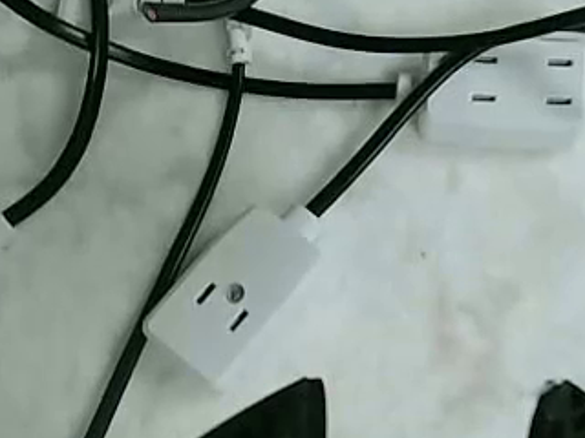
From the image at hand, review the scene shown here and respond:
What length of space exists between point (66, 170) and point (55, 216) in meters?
0.014

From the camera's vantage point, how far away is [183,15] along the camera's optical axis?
0.252 metres

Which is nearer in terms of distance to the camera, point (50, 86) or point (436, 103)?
point (436, 103)

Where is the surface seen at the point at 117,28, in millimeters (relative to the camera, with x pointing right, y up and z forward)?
(-54, 60, 273)

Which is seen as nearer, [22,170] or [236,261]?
[236,261]

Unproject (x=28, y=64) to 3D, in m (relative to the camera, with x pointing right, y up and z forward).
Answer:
(-0.081, 0.047, 0.272)

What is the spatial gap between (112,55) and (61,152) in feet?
0.110

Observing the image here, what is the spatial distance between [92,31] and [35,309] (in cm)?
8.5

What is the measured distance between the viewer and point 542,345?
0.780 ft

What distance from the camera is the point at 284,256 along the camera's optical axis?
0.765 ft

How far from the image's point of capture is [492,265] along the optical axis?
0.245 meters

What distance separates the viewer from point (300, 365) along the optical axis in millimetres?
242

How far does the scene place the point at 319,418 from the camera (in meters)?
0.130

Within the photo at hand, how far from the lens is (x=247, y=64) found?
266 mm

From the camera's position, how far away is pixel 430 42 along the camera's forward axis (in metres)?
0.242

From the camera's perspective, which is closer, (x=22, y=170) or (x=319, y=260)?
(x=319, y=260)

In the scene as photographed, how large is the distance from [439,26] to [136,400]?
14.9 cm
